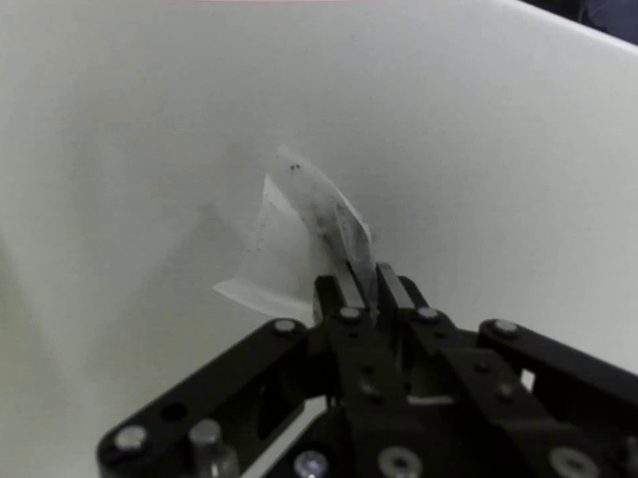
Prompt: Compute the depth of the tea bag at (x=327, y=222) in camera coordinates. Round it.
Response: Approximately 0.18 m

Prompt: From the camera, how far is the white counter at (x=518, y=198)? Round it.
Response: Approximately 0.19 m

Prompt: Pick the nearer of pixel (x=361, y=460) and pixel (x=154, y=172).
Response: Pixel (x=361, y=460)

